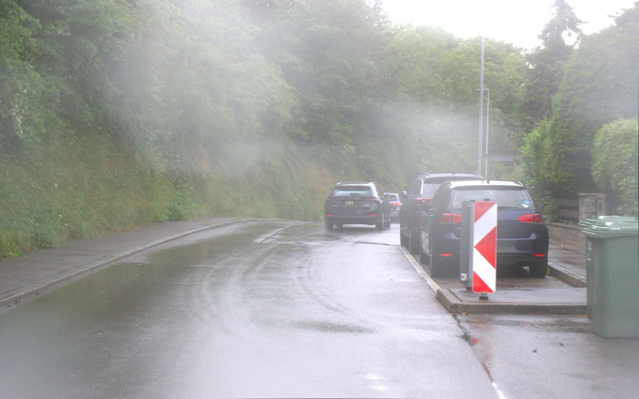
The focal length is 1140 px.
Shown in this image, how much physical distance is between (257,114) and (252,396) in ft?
162

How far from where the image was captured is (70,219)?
2194cm

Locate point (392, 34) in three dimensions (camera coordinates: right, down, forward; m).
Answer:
(4.93, -10.56, 75.10)

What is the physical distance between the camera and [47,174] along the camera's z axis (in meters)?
22.5

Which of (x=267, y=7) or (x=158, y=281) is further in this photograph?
(x=267, y=7)

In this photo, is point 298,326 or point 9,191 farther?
point 9,191

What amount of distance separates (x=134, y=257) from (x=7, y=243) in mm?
2514

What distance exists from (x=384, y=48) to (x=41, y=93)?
54.2m

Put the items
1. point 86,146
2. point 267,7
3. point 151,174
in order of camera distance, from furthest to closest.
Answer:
point 267,7 → point 151,174 → point 86,146

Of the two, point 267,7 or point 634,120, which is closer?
point 634,120

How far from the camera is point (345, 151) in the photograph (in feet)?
262

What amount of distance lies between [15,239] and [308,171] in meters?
52.1

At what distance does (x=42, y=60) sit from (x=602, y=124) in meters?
11.3

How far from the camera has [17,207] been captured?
19.8 metres

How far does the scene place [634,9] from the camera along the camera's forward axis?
22924 millimetres

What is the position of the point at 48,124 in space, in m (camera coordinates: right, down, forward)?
(-5.17, -1.35, 21.92)

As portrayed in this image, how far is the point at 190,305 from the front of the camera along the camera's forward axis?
13.3 m

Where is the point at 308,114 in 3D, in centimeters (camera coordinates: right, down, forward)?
(-57, -506, 7193)

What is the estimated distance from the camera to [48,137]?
938 inches

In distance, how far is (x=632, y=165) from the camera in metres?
18.2

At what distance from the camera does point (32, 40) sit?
2323 centimetres

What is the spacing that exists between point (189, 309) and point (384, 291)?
7.31 ft

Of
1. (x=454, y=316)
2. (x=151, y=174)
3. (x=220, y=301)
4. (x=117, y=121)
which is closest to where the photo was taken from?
(x=454, y=316)
